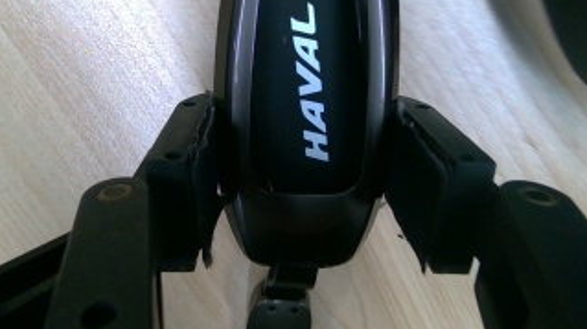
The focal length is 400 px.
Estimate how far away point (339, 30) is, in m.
0.077
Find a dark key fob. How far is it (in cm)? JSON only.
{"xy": [308, 30], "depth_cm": 7.7}
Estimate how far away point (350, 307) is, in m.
0.144
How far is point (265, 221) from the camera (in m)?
0.083
